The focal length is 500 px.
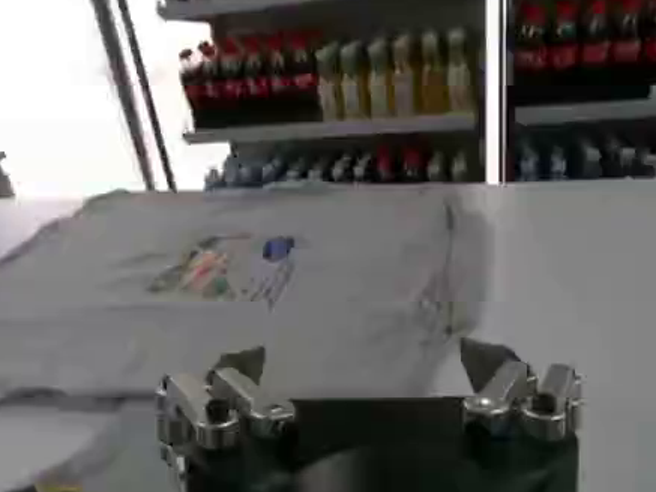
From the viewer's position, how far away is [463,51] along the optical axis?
126.8 centimetres

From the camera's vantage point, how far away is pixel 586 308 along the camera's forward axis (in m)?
0.378

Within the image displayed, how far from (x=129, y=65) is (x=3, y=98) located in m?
0.810

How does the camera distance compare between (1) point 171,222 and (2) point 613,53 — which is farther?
(2) point 613,53

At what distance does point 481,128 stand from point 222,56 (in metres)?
0.770

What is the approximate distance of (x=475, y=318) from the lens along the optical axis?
0.386 meters

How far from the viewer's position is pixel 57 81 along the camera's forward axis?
242.2 centimetres

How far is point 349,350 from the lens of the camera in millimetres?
373

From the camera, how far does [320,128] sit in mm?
1428

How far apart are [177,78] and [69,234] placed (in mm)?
1733

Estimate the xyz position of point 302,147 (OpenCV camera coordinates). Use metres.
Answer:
(-0.084, -0.331, 1.690)

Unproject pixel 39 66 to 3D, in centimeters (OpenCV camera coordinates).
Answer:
(-136.4, -84.9, 241.4)

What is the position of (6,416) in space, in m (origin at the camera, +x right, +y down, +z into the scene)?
(-0.231, 0.122, 0.364)

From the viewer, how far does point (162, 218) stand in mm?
692

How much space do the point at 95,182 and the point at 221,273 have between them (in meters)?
2.405

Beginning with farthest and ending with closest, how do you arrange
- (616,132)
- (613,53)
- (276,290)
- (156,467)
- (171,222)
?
(616,132) > (613,53) > (171,222) > (276,290) > (156,467)

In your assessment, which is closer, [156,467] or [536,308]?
[156,467]

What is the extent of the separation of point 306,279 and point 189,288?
118 mm

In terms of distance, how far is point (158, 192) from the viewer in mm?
806

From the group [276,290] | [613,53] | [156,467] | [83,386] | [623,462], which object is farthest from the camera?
[613,53]

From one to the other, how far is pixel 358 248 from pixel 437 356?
192 mm

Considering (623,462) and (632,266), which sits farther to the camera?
(632,266)

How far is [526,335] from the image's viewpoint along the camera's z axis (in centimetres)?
35.9
